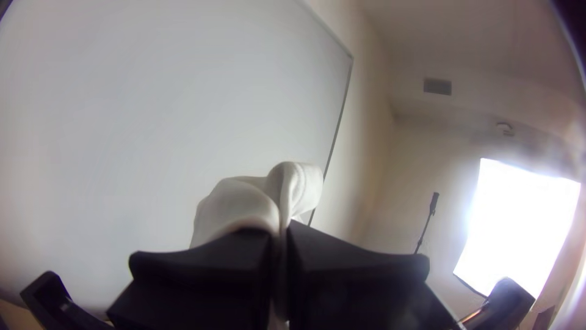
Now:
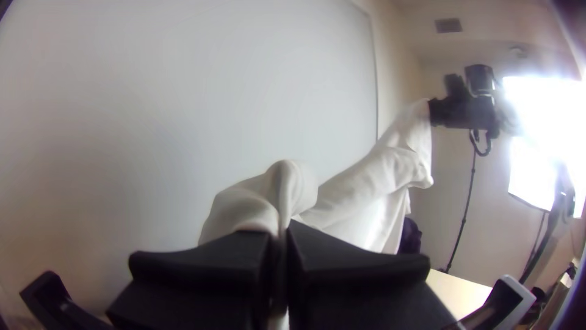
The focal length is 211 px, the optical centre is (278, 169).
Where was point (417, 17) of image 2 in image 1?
[406, 70]
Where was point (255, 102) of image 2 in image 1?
[177, 135]
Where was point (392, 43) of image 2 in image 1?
[370, 92]
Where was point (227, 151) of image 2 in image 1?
[135, 183]
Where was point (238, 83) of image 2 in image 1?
[164, 110]
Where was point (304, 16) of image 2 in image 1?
[272, 43]
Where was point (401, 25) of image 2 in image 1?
[387, 75]
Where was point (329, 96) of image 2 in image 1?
[271, 140]
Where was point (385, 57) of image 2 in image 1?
[356, 106]
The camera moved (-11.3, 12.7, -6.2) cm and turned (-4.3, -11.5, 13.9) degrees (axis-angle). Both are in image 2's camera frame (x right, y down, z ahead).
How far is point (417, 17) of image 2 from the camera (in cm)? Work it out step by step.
Same point in image 1: (406, 70)
Lens distortion: too large to triangulate
Estimated depth ≈ 117.4 cm
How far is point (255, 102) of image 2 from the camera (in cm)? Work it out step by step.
Same point in image 1: (177, 135)
Lens distortion: too large to triangulate
Estimated depth ≈ 61.8 cm
